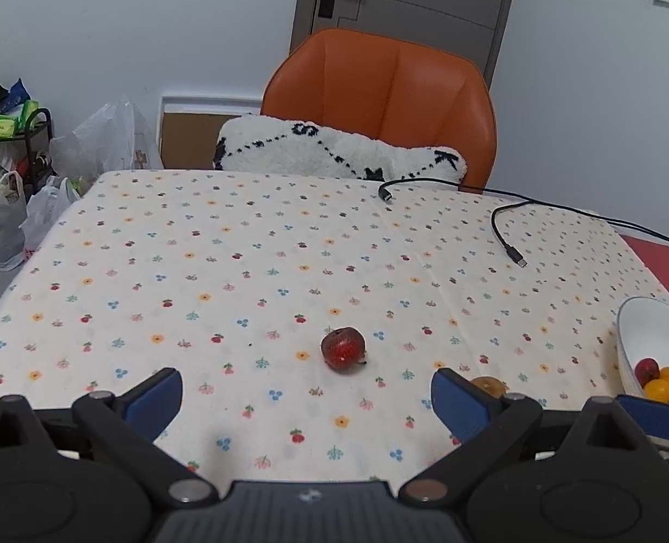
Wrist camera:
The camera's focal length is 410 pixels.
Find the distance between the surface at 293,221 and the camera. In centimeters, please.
36.8

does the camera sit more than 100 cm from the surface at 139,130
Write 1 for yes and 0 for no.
1

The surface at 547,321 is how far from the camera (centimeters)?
31.5

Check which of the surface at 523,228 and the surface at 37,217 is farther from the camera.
surface at 37,217

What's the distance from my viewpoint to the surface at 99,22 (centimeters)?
116.1

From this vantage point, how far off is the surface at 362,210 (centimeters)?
41.1

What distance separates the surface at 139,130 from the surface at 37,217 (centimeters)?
49.8

